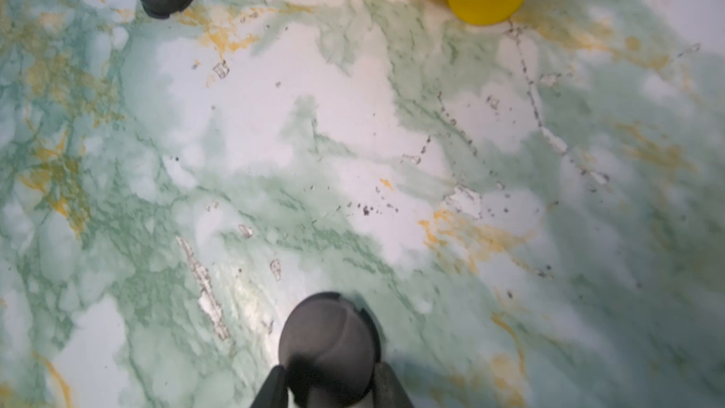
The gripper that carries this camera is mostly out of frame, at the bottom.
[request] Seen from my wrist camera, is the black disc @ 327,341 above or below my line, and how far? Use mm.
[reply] up: 11
